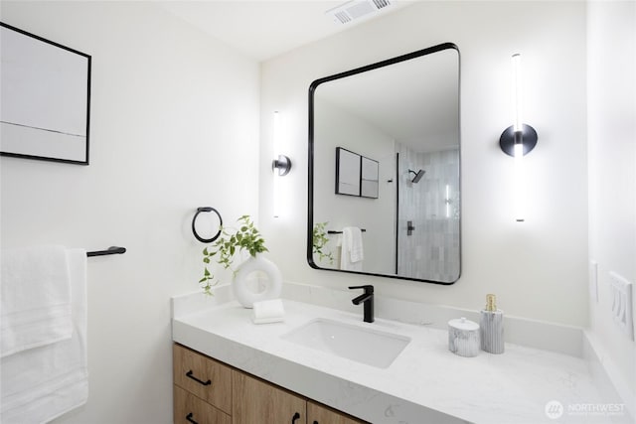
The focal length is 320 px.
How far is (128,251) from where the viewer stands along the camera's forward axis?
4.44ft

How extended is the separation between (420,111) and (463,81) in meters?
0.20

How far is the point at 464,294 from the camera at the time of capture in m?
1.33

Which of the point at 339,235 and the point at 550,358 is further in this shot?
the point at 339,235

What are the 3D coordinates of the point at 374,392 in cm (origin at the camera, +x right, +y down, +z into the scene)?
(16, 52, 90)

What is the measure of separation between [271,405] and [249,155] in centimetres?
134

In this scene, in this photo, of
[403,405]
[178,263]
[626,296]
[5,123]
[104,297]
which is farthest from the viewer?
[178,263]

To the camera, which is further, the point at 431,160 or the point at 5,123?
the point at 431,160

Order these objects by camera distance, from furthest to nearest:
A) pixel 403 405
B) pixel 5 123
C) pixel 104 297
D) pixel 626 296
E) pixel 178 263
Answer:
1. pixel 178 263
2. pixel 104 297
3. pixel 5 123
4. pixel 403 405
5. pixel 626 296

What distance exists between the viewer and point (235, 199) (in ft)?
6.04

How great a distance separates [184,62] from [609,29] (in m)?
1.65

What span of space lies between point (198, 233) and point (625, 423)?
5.39 feet

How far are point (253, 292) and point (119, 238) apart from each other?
746 millimetres

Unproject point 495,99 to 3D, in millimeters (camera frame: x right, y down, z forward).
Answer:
(712, -451, 1266)

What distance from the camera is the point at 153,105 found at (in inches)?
56.9

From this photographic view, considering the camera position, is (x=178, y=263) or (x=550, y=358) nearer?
(x=550, y=358)

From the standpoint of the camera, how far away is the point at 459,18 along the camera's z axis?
135cm

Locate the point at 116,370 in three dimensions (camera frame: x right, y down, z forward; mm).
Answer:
(-836, 660, 1310)

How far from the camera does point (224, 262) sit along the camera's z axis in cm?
172

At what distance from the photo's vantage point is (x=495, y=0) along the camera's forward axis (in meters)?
1.27

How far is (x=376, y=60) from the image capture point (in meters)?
1.57

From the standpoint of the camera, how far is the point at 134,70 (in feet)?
4.53

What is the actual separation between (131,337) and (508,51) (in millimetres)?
1952
